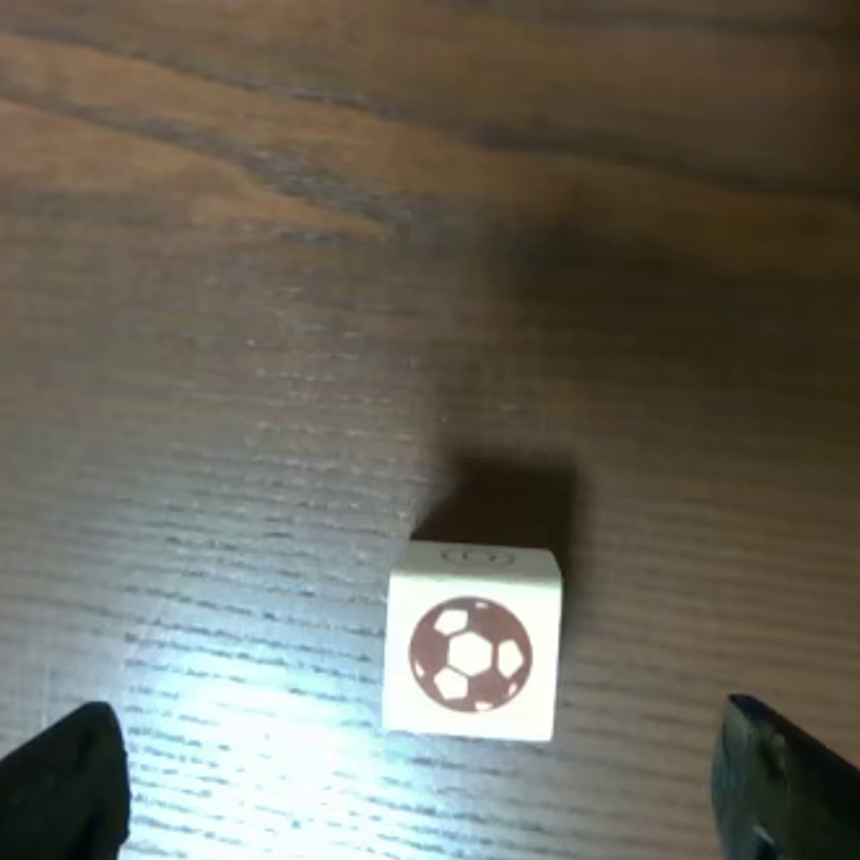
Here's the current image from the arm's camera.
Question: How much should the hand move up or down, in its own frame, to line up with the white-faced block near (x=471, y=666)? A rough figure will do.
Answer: 2 cm down

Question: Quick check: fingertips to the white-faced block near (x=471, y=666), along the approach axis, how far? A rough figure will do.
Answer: 5 cm

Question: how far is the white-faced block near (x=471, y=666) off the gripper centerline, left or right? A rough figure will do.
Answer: 1 cm to the right

